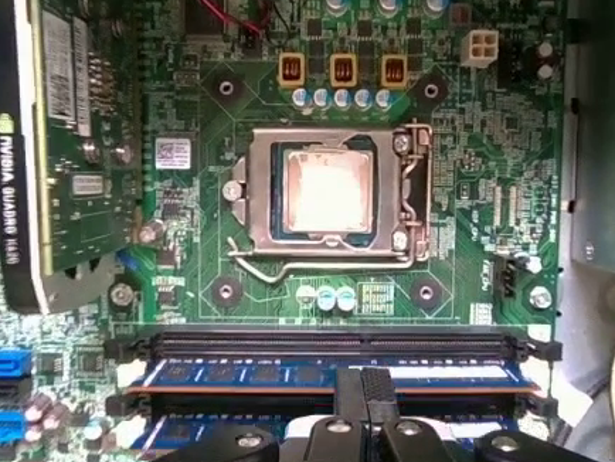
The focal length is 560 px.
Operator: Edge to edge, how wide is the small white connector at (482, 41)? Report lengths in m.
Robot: Around 0.012 m.
